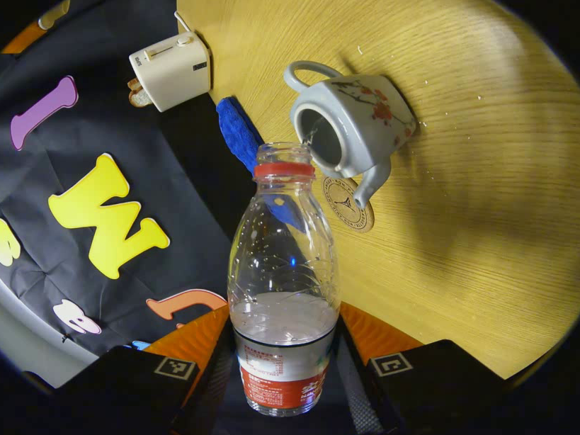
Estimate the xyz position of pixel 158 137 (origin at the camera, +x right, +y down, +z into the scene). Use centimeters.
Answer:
(-34.5, -23.6, 48.4)

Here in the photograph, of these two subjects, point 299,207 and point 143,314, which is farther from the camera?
point 143,314

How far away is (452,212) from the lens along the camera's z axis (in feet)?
0.496

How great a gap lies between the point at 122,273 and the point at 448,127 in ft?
2.645

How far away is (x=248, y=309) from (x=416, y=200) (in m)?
0.175

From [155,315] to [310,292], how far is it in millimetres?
773

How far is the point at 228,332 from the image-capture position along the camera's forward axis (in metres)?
0.105

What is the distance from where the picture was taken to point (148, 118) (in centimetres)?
45.8

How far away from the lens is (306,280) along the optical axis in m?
0.095

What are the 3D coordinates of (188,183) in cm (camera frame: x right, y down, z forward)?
(-26.6, -9.9, 54.3)

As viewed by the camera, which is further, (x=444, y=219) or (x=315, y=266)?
(x=444, y=219)

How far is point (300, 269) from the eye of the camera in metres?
0.095

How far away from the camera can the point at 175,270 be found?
58.5cm

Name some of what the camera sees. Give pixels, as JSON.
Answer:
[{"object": "white flowered teapot", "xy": [354, 126]}, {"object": "clear water bottle", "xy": [284, 257]}, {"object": "round coaster", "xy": [348, 202]}]

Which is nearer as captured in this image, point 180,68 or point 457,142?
point 457,142

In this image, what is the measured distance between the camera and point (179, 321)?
24.75 inches

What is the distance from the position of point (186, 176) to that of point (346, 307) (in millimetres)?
545

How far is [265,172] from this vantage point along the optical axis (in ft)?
0.310
